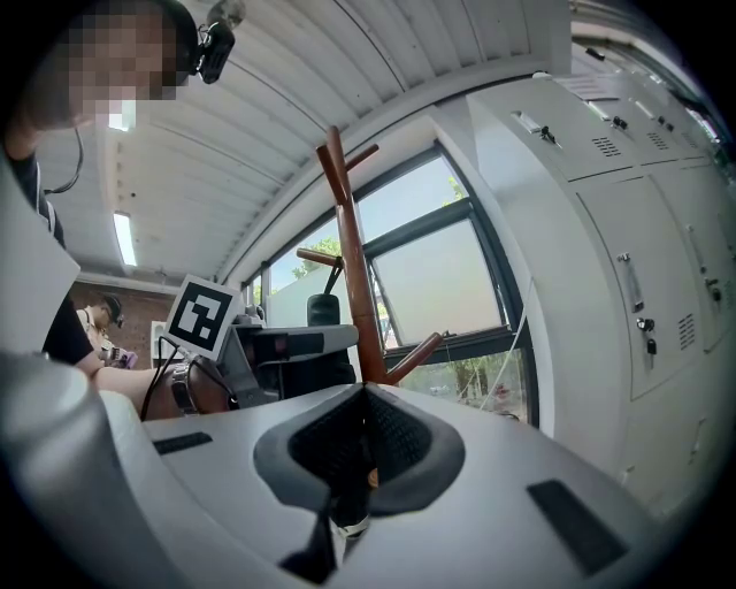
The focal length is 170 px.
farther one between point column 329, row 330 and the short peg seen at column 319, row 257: the short peg seen at column 319, row 257
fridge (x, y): fridge not found
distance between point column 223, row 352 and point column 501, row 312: 1.295 m
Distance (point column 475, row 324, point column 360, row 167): 1.540 m
